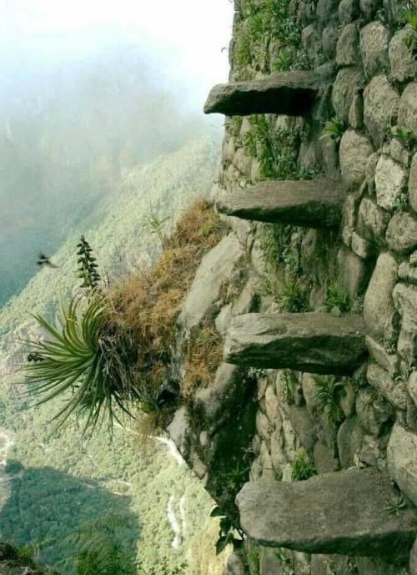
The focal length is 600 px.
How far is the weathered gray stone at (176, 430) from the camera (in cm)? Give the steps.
Edge pixels: (177, 410), (182, 455)
Real size ≈ 31.6 cm
Size in pixels = √((182 - 177)² + (455 - 410)²) = 45 px
Depth = focal length × real size / size in pixels = 600 × 31.6 / 45 = 421.3 cm
